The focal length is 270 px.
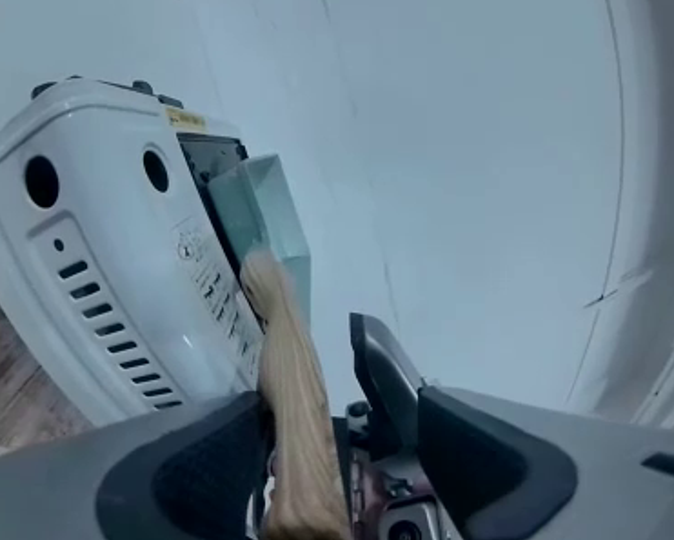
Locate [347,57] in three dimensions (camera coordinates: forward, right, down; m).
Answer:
(0.562, 0.027, -0.516)

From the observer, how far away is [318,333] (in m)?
0.891

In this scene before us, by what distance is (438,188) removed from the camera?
2.392ft

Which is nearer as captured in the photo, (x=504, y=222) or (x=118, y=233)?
(x=118, y=233)

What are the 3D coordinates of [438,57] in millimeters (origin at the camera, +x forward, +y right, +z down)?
(578, 266, -550)

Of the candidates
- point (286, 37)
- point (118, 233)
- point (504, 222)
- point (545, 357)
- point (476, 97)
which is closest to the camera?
point (118, 233)

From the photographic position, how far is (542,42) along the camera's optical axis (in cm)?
56.6

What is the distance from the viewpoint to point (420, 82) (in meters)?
0.604

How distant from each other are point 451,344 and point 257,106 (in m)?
1.009

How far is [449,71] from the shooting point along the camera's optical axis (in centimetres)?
59.6

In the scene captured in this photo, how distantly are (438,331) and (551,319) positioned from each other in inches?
22.63

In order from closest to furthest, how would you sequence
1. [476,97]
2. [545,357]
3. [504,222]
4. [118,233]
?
[118,233], [476,97], [504,222], [545,357]

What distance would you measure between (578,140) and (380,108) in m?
0.726

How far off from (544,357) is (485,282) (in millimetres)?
666

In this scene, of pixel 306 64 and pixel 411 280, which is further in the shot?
pixel 411 280

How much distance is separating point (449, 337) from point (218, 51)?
3.727ft

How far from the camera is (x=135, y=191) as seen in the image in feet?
0.360

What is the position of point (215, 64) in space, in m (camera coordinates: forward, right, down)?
(0.528, -0.291, -0.490)

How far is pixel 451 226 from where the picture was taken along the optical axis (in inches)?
30.83

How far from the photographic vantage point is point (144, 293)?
11.3cm

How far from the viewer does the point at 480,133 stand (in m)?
0.674

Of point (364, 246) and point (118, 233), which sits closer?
point (118, 233)

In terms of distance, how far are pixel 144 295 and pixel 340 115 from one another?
65.2 centimetres
